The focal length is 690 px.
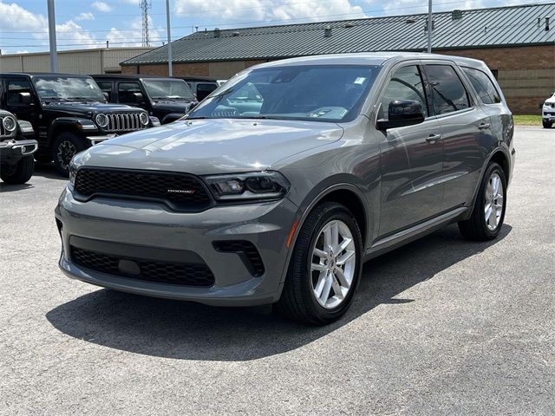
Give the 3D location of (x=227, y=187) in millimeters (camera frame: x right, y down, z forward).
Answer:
(-289, -118, 3990)

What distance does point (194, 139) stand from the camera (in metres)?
4.48

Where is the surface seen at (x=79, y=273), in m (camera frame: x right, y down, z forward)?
(-1.28, 0.42, 4.46)

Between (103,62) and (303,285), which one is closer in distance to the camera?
(303,285)

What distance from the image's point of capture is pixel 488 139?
6.61 meters

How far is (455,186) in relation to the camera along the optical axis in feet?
19.8

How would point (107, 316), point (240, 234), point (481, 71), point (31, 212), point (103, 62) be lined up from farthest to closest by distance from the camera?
point (103, 62) > point (31, 212) > point (481, 71) > point (107, 316) > point (240, 234)

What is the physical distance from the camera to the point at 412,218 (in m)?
5.44

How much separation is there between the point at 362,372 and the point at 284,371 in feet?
1.39

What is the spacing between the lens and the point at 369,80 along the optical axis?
17.1ft

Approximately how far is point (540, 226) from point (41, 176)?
879 cm

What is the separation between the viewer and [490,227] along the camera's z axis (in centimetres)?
686

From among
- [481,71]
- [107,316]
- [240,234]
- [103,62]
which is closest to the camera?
[240,234]

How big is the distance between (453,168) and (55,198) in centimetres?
608

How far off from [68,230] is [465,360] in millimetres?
2602

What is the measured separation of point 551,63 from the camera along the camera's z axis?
1480 inches

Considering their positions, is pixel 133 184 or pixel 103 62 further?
pixel 103 62

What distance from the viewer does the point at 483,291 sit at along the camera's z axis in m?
5.21

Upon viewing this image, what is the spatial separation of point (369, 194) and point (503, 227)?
3.40 m

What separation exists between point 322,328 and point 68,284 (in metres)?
2.18

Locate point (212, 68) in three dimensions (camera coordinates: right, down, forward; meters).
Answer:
(-4.74, -10.13, 49.75)

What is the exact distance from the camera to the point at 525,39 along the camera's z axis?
1526 inches

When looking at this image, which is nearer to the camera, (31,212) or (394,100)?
(394,100)
